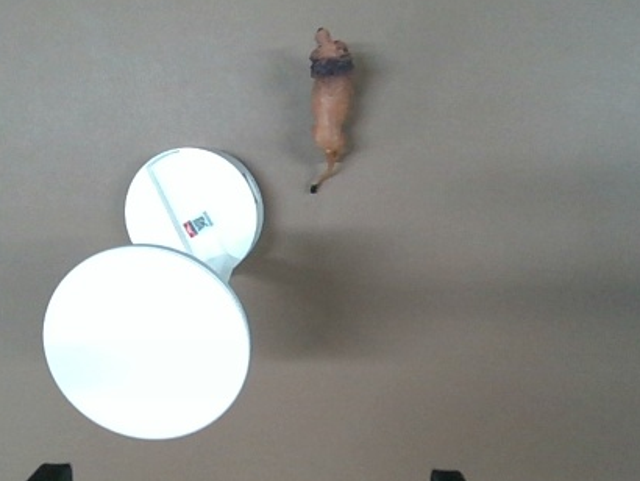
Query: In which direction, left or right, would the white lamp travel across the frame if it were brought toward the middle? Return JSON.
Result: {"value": "right"}
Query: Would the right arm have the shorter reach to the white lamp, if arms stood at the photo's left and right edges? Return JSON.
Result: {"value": "no"}
